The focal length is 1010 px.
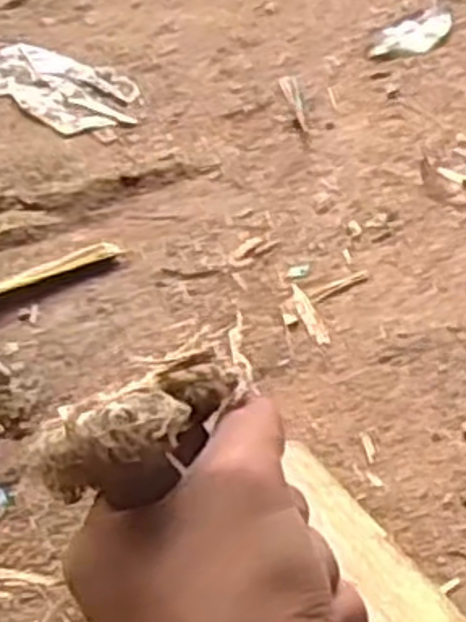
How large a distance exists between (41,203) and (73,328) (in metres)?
0.10

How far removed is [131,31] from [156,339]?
279 millimetres

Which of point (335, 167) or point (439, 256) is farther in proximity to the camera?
point (335, 167)

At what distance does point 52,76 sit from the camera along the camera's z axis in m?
0.65

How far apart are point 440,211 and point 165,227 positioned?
5.98 inches

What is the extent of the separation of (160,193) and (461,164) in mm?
174

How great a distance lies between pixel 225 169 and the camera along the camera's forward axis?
586 millimetres

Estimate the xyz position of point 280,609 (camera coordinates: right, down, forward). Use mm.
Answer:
(12, 71, 242)

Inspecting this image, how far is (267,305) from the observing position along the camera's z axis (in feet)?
1.66

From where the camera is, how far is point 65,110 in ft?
2.05

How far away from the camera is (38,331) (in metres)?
0.51

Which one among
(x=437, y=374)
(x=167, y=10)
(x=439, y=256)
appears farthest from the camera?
(x=167, y=10)

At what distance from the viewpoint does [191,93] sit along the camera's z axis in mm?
639

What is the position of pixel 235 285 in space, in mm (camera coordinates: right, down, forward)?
(1, -13, 513)

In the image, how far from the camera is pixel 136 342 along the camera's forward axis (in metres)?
0.50

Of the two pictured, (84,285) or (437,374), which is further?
(84,285)

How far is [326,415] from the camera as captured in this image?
1.513 feet

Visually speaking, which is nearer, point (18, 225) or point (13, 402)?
point (13, 402)

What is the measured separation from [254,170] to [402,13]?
18.8 cm

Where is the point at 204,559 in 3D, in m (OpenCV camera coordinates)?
(-0.007, 0.060, 0.249)

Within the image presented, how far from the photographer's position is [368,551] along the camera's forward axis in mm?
383

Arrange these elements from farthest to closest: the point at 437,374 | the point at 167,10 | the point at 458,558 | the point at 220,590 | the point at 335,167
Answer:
the point at 167,10 > the point at 335,167 > the point at 437,374 > the point at 458,558 > the point at 220,590

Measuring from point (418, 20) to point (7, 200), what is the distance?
302 mm
